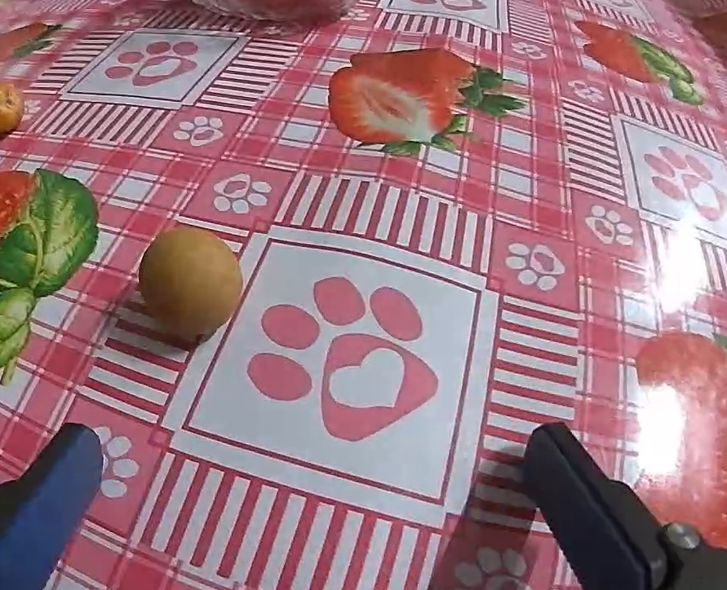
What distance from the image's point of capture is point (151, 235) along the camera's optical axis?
0.484ft

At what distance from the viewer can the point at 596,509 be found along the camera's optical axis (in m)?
0.079

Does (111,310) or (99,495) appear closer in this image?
(99,495)

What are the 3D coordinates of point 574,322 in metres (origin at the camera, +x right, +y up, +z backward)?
(0.064, -0.008, -0.142)

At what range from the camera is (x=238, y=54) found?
21.4 centimetres

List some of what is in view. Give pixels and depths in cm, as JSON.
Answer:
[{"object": "brown fruit", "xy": [190, 283], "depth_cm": 11.4}]

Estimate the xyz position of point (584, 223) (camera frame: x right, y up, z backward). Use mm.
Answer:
(79, 25, -166)

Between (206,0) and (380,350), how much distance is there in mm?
209

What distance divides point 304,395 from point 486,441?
0.047 meters

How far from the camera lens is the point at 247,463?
0.111 meters

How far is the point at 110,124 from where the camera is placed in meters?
0.179

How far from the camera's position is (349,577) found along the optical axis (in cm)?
9.8

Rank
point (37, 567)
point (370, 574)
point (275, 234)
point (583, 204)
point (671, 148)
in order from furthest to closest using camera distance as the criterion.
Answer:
point (671, 148) > point (583, 204) > point (275, 234) > point (370, 574) > point (37, 567)

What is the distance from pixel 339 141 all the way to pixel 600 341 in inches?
4.46

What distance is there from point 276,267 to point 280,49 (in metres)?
0.133

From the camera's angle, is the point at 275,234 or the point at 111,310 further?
the point at 275,234

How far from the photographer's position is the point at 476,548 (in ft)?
0.341

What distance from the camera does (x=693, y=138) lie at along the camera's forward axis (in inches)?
8.36
